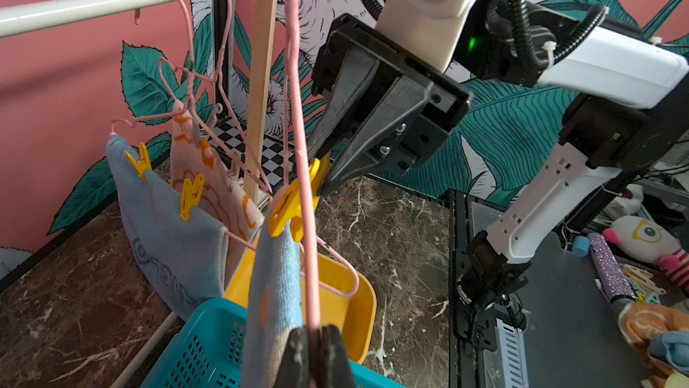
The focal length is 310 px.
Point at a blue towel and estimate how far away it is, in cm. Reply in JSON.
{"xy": [179, 250], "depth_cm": 40.7}
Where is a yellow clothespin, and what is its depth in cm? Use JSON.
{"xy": [192, 190], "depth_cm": 36.9}
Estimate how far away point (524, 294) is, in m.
0.650
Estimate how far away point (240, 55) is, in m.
0.925
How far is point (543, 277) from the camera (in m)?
0.691
